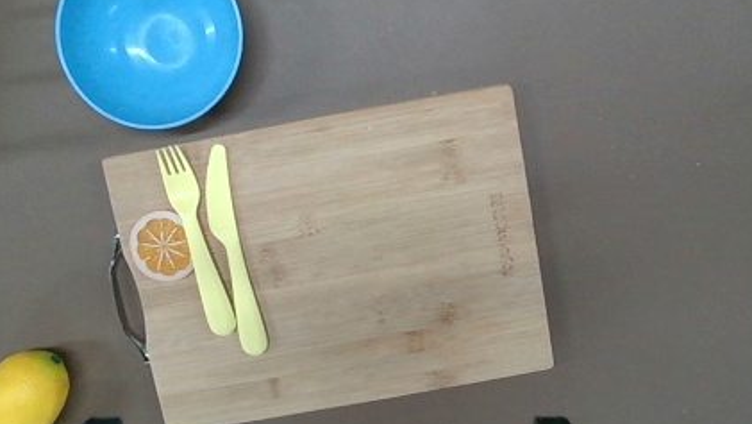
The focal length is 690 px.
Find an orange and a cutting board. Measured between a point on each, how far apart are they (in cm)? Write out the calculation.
Orange: at (159, 247), depth ≈ 55.4 cm
Cutting board: at (386, 224), depth ≈ 55.4 cm
Offset across the image ≈ 18.3 cm
Depth offset = 55.4 - 55.4 = 0.0 cm
Distance = √(offset across the image² + depth offset²) = √(18.3² + 0.0²) = 18.3 cm
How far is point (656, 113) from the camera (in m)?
0.558
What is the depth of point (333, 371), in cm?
57.1
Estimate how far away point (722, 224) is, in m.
0.570
